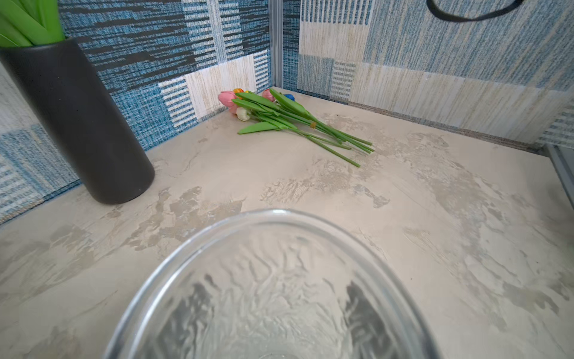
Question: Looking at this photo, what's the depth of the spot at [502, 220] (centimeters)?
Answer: 30.1

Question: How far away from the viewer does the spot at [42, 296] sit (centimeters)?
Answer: 23.6

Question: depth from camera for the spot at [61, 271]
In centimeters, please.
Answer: 25.8

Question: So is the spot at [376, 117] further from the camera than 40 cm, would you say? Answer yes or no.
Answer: Yes

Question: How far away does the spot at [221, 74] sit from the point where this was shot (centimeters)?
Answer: 58.4

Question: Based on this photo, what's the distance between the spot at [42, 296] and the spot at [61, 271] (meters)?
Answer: 0.029

